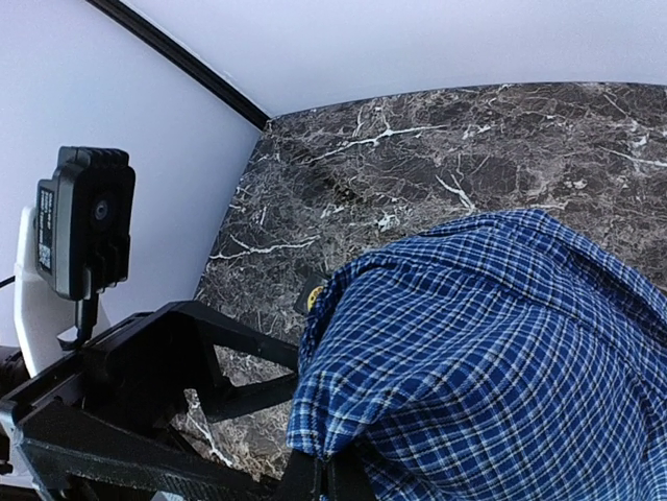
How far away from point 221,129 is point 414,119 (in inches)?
17.28

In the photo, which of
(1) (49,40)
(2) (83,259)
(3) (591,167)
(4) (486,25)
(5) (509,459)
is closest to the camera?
(5) (509,459)

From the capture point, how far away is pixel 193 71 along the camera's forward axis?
26.05 inches

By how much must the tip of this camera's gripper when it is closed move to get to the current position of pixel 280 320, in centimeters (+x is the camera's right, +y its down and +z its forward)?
(-6.7, 5.5, 44.5)

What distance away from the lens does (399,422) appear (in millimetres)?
91

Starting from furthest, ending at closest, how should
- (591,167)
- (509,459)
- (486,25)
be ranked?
(486,25)
(591,167)
(509,459)

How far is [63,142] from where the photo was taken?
0.502 metres

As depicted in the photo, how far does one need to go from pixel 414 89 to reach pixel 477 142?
0.175 m

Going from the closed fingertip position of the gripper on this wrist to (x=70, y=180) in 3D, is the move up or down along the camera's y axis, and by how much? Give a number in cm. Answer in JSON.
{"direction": "up", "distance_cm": 7.5}

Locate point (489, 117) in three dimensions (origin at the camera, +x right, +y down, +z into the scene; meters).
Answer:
(0.233, -0.188, 0.443)

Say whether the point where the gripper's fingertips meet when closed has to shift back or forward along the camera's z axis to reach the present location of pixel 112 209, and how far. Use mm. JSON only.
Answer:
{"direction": "forward", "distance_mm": 27}

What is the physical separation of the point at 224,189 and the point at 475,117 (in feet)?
1.790

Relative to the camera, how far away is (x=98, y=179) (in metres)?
0.108

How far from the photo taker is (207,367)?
13.5 cm

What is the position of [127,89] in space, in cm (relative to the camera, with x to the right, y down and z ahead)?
(-38.4, -31.6, 57.6)

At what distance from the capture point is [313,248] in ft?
1.822

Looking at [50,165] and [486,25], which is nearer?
[486,25]

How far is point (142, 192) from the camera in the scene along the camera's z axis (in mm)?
633

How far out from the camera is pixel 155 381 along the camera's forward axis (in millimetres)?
129

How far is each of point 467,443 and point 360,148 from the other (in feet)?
1.754

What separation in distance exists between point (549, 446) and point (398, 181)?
447mm

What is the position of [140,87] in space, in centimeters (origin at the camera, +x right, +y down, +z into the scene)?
(-36.6, -32.6, 59.5)

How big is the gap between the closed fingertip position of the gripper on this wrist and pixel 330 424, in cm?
2.2

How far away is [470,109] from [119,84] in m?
0.629

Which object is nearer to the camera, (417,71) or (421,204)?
(421,204)

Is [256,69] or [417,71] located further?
[256,69]

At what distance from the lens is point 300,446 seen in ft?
0.247
